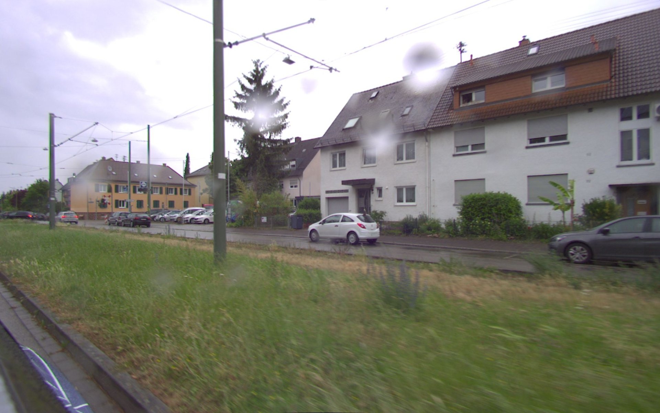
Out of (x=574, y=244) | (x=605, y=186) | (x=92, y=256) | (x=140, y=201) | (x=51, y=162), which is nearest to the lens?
(x=92, y=256)

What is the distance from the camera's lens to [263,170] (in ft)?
95.8

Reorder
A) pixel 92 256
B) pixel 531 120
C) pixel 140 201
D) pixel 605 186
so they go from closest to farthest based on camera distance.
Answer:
pixel 92 256 → pixel 605 186 → pixel 531 120 → pixel 140 201

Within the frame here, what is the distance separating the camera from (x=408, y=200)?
75.0 ft

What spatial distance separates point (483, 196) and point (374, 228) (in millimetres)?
5979

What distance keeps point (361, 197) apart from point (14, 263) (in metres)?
20.4

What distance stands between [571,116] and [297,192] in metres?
41.3

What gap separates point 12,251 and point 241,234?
48.9 ft

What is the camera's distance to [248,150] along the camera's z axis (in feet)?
104

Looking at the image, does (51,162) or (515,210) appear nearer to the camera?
(515,210)

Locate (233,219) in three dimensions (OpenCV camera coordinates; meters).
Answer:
(-8.97, 1.34, 33.81)

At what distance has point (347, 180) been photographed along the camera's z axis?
25949 millimetres

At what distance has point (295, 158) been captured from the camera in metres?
58.8

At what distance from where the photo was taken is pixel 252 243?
13888 mm

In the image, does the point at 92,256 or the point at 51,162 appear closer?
the point at 92,256

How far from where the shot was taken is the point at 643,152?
15.2 m

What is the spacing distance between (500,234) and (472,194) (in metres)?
4.09

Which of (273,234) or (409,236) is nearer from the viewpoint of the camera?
(409,236)

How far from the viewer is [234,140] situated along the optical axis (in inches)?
1213

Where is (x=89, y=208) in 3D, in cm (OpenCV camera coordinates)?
(-4085, 55, 5964)

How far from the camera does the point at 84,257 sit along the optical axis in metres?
8.41

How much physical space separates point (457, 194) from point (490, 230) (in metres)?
4.22

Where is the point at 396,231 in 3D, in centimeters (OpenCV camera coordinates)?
(417, 149, 1995)
